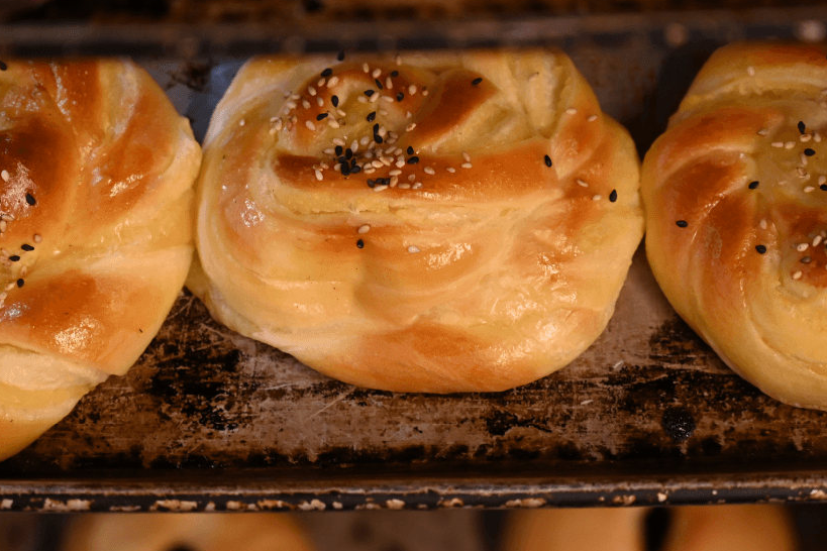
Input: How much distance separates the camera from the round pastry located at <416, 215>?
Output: About 28.6 cm
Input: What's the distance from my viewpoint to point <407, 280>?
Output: About 28.8 cm
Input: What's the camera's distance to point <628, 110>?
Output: About 32.9 cm
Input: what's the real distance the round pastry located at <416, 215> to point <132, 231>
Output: About 7.2 cm
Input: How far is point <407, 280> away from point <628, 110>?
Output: About 8.6 cm
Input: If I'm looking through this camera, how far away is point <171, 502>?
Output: About 29.4 cm
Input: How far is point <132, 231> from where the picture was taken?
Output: About 29.9 cm
